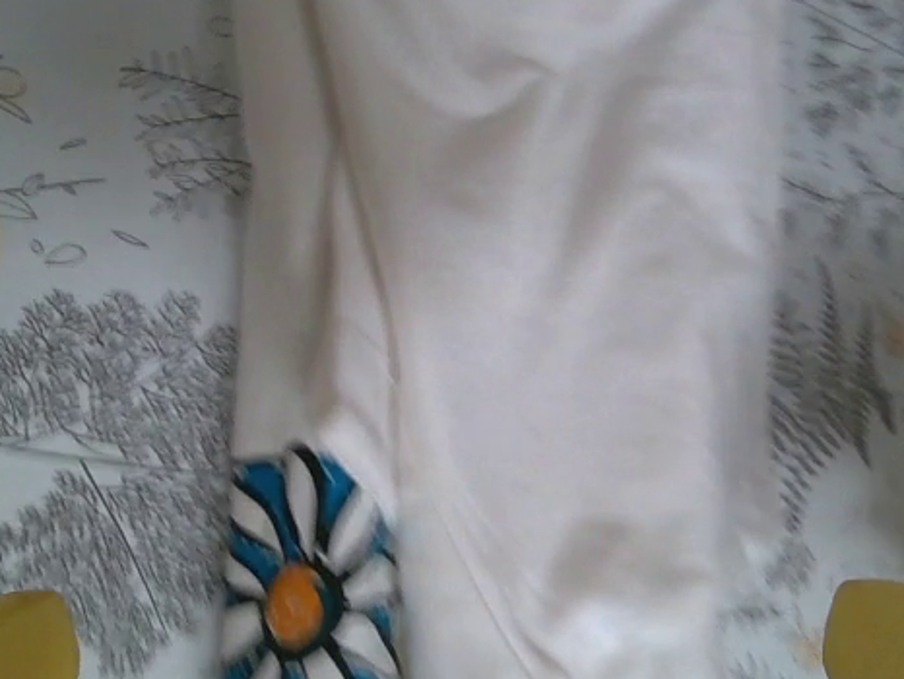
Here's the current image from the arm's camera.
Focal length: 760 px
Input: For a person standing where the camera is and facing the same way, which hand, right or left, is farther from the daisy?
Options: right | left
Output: right
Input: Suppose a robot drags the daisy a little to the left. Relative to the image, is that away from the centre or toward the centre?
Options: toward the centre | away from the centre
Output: away from the centre
